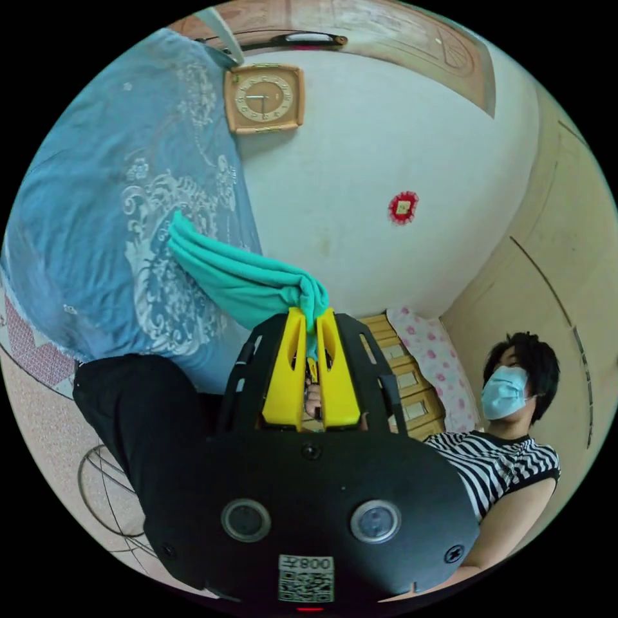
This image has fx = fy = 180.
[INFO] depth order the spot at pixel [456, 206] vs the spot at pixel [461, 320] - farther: spot at pixel [461, 320]
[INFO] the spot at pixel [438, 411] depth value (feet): 6.0
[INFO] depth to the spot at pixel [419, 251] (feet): 5.7
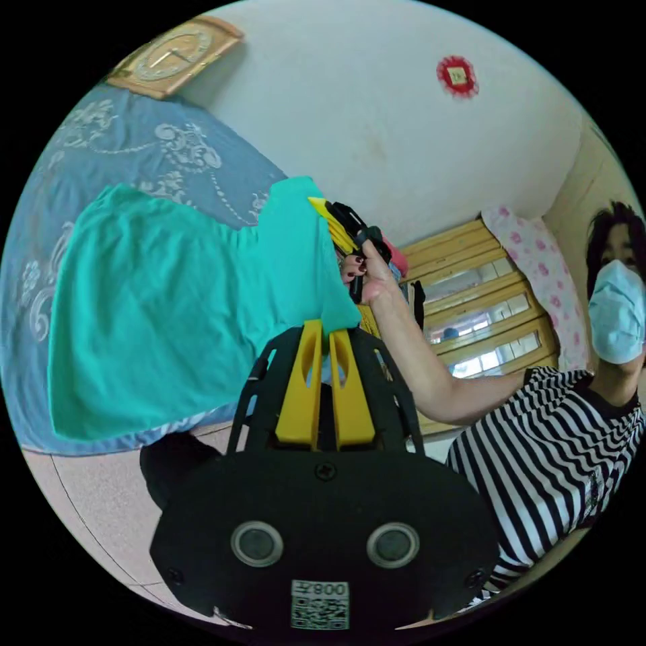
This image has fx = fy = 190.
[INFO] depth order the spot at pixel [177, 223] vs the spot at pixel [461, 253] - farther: spot at pixel [461, 253]
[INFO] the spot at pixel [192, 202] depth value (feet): 1.2
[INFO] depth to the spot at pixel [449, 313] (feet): 5.9
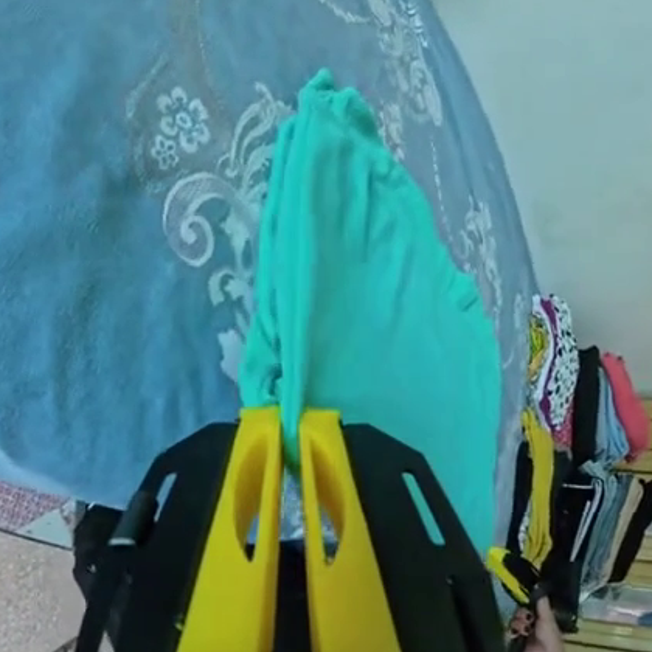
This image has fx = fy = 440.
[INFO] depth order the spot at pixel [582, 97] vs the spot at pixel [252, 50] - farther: spot at pixel [582, 97]
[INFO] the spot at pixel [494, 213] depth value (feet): 3.5
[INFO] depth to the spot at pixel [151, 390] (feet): 0.8
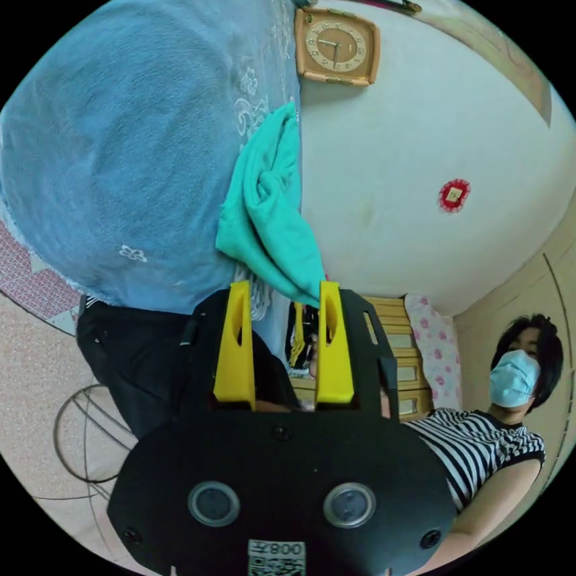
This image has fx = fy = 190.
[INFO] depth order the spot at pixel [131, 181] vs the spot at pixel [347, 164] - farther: spot at pixel [347, 164]
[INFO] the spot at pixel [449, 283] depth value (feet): 6.8
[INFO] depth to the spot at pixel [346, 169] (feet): 3.6
